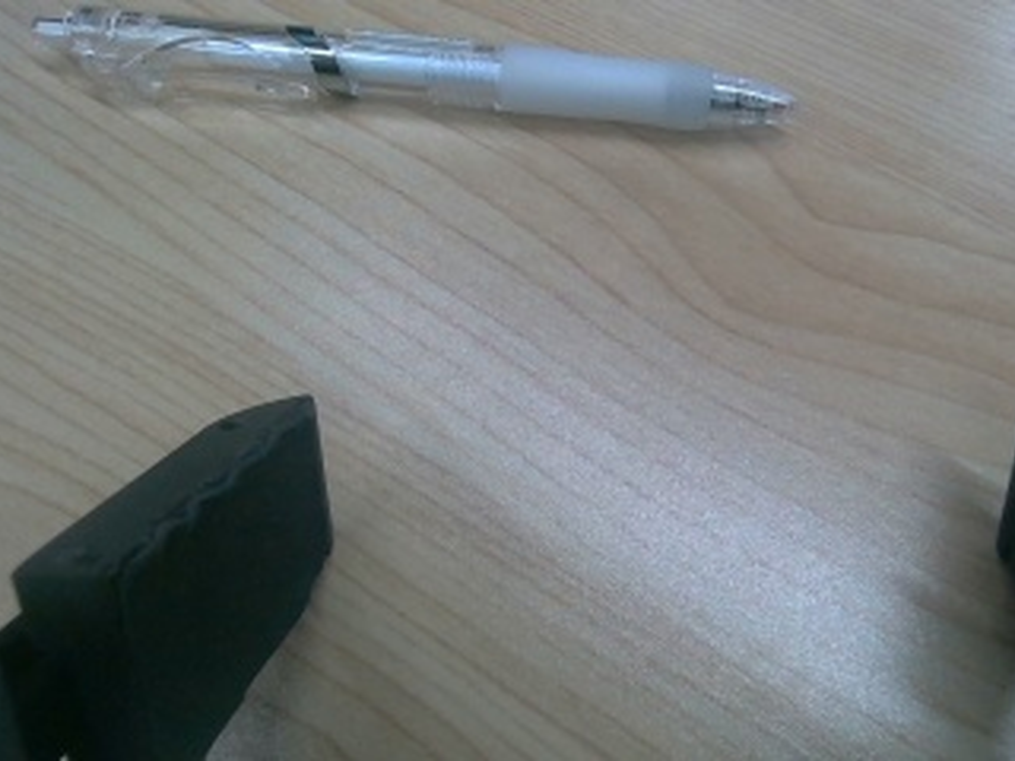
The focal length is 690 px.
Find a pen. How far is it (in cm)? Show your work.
Position in the image: (150, 55)
Opposite edges: (47, 46), (789, 113)
Span in the image = √((789 − 47)² + (113 − 46)²) = 745 px
Real span ≈ 14.6 cm
Depth = focal length × real span ÷ span in the image = 690 × 14.6 ÷ 745 = 13.5 cm
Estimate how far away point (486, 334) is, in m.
0.112
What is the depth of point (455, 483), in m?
0.101
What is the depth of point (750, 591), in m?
0.094
